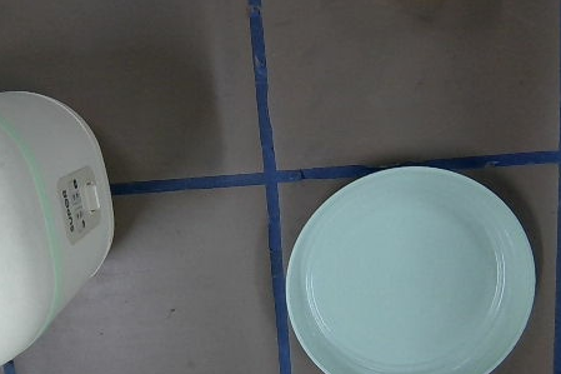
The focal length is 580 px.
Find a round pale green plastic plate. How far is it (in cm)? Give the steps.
Pixel: (412, 275)
Edge pixels: (287, 284), (534, 284)
Span in the image = 534 - 287 = 247 px
Real span ≈ 20.1 cm
Distance from the camera = focal length × real span / span in the image = 580 × 20.1 / 247 = 47.2 cm
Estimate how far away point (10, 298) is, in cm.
31.1
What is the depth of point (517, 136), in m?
0.465
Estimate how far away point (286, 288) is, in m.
0.469
